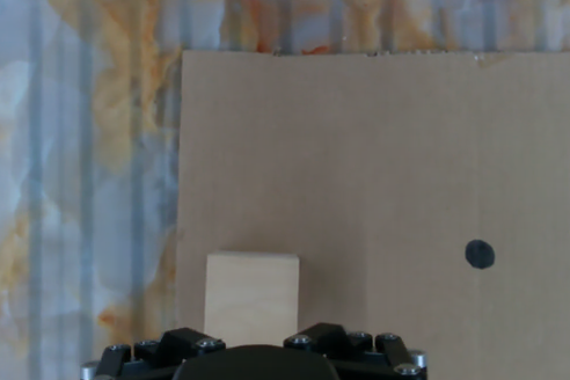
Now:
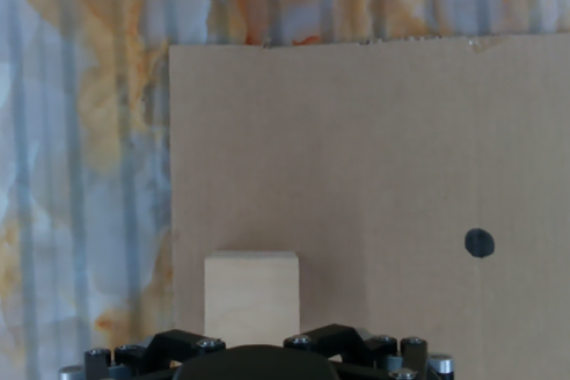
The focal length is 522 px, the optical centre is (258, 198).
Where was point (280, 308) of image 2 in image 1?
[279, 307]
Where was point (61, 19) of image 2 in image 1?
[81, 22]
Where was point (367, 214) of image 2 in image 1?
[369, 221]
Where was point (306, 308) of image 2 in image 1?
[304, 309]
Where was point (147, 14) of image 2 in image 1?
[163, 20]
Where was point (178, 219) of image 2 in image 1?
[184, 218]
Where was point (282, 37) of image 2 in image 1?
[291, 46]
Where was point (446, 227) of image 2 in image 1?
[447, 237]
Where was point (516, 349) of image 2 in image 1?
[513, 361]
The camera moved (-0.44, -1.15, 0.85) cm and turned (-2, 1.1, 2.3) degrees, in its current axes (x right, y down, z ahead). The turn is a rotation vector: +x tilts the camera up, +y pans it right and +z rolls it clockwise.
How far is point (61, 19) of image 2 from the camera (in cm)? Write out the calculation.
Same point in image 1: (81, 22)
Lens distortion: small
With the camera's turn undone = (81, 22) rotated by (2, -1.1, -2.3) degrees = (60, 8)
Parallax in y = 8 − 19 = -11 px
Pixels from centre = 8 − 198 = -190 px
Depth = (focal length × move down − pixels from centre × move ahead) / parallax = (522 × (-1.15) − (-190) × 0.85) / (-11) = (-600.3 − (-161.5)) / (-11) = -438.8 / (-11) = 39.9 cm
